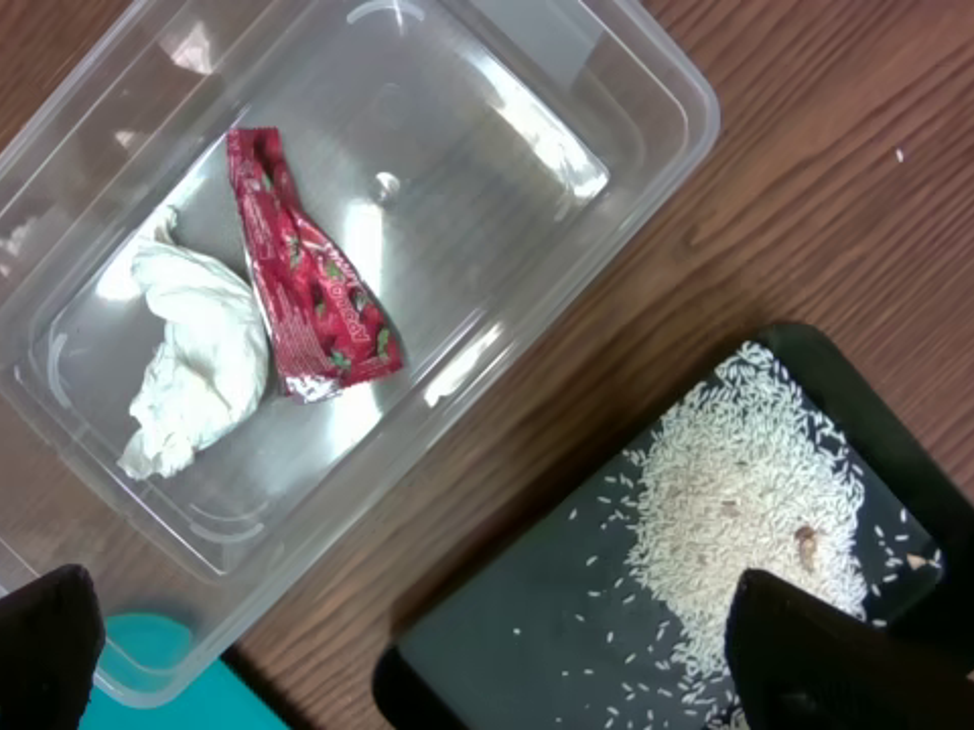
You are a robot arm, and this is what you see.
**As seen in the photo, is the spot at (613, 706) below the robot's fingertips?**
yes

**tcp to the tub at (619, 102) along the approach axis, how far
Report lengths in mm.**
235 millimetres

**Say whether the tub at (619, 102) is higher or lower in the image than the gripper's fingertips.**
higher

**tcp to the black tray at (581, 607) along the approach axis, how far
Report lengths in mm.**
192 millimetres

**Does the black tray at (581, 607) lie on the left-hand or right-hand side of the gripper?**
right

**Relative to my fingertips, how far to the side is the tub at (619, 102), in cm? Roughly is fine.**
9 centimetres to the right

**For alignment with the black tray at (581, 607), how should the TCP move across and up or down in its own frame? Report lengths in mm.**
90 millimetres to the right, then 192 millimetres down

